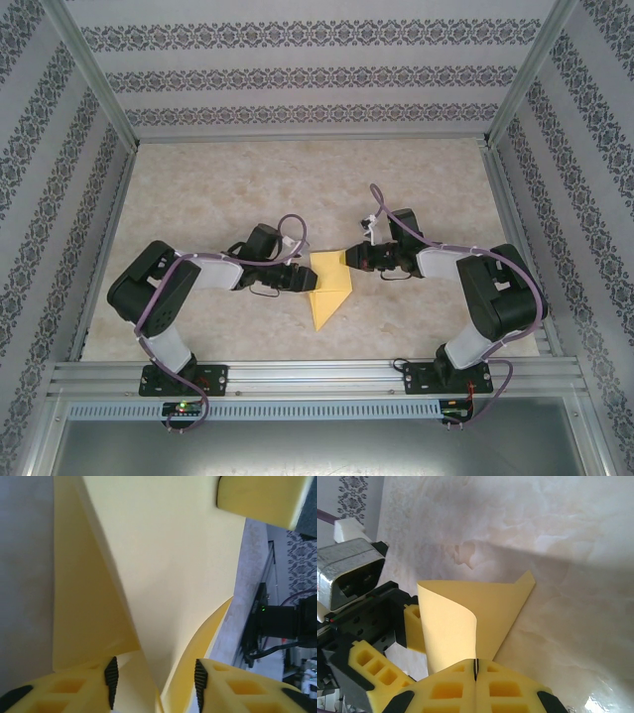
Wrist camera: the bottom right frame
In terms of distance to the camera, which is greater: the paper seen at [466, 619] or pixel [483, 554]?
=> Of the two, the paper seen at [466, 619] and pixel [483, 554], the farther is pixel [483, 554].
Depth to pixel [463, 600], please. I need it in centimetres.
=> The camera depth at pixel [463, 600] is 11.9 cm.
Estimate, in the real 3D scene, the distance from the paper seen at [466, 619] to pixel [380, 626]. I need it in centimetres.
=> The Euclidean distance from the paper seen at [466, 619] to pixel [380, 626] measures 11.7 cm.
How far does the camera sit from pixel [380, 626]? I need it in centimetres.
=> Measured from the camera, pixel [380, 626] is 19.2 cm away.
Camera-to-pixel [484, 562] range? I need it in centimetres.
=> The estimated depth of pixel [484, 562] from the camera is 17.6 cm.
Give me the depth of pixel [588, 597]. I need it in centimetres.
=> Pixel [588, 597] has a depth from the camera of 10.4 cm.
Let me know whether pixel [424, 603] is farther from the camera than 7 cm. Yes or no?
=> yes
